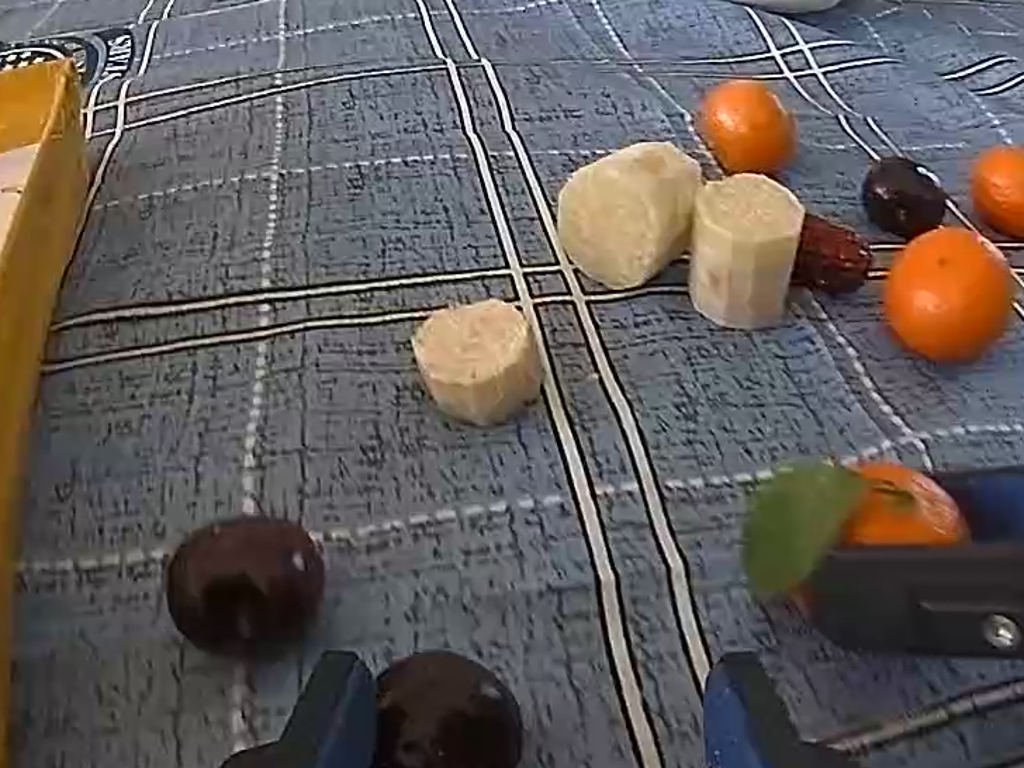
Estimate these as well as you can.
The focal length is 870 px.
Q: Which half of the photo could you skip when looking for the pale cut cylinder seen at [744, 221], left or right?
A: Left
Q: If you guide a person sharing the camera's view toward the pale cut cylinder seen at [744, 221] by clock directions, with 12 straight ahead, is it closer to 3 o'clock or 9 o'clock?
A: 3 o'clock
